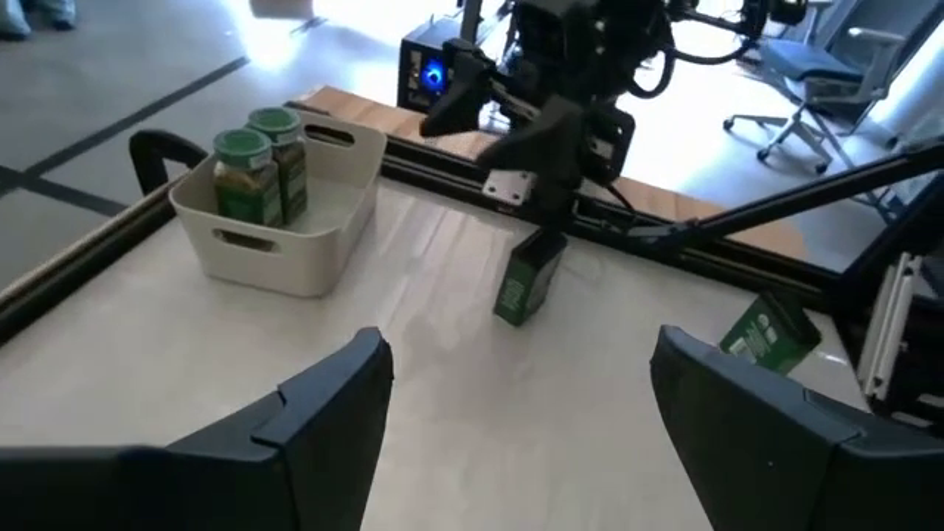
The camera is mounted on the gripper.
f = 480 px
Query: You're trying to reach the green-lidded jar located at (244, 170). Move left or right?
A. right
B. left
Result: B
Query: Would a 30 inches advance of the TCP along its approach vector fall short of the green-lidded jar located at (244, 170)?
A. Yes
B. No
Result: B
